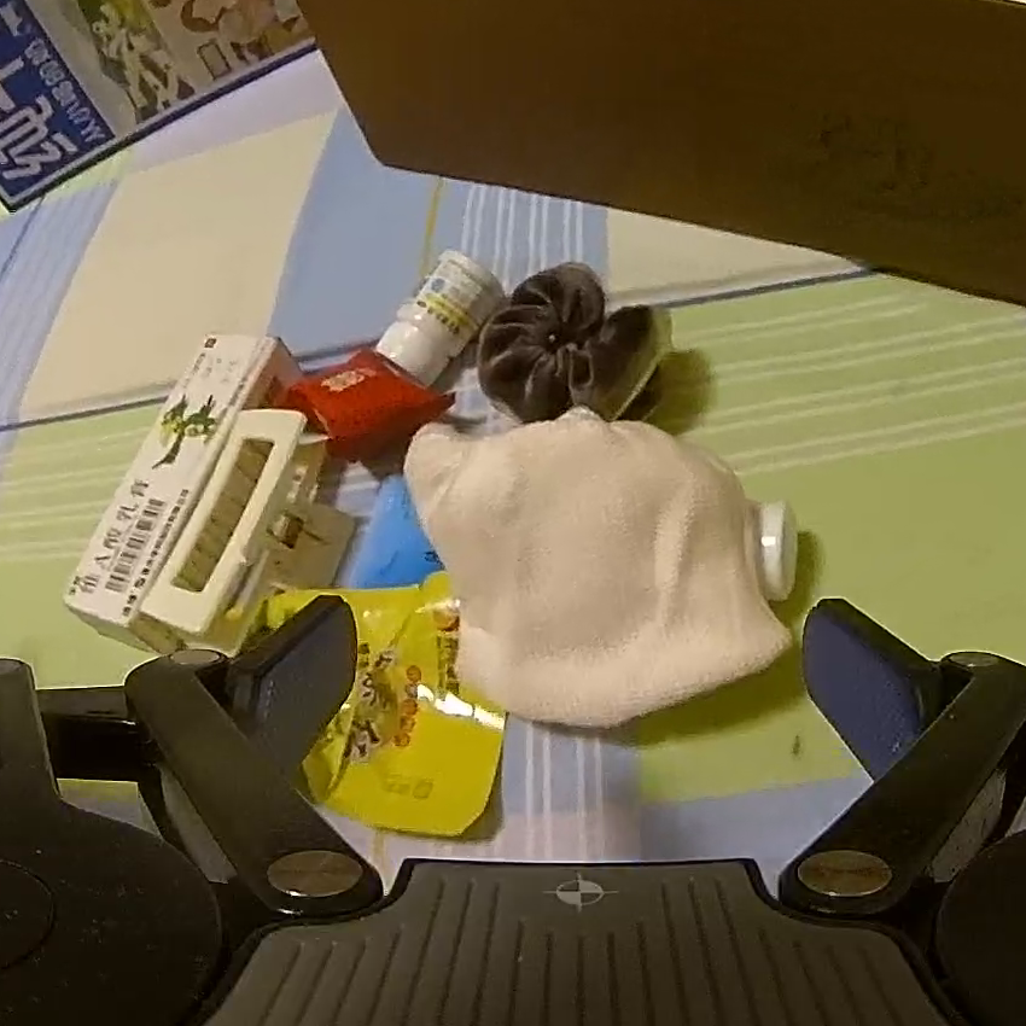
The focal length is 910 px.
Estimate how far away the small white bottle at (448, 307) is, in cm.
32.4
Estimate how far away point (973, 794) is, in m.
0.066
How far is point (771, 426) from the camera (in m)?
0.286
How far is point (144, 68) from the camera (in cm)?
45.2
